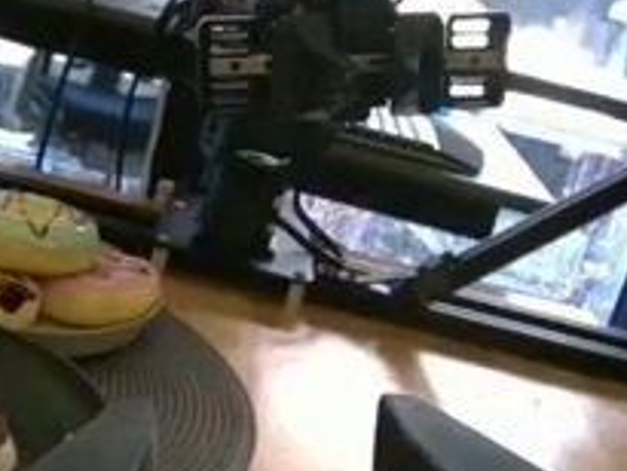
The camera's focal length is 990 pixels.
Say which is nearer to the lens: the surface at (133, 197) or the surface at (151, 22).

The surface at (133, 197).

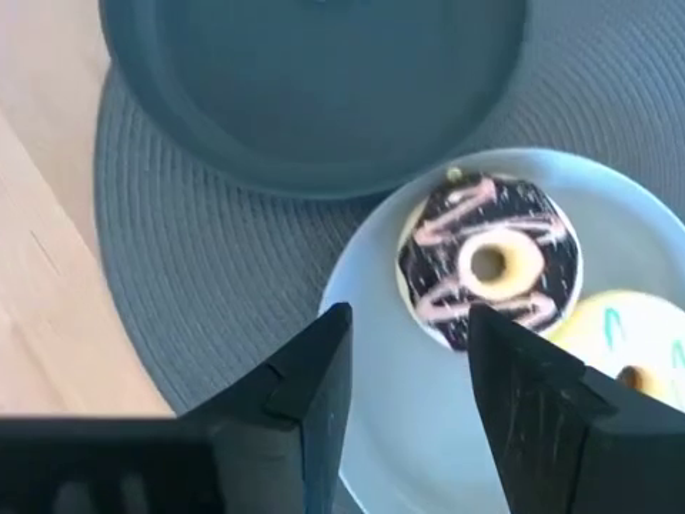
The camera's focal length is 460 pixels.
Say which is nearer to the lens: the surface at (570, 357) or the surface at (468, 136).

The surface at (570, 357).

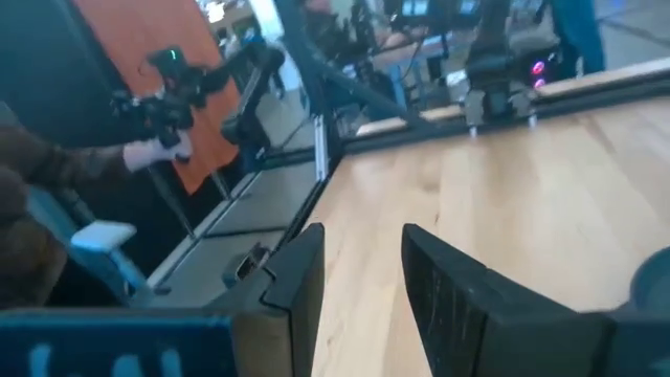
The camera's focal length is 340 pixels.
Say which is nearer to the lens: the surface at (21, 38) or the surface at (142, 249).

The surface at (21, 38).

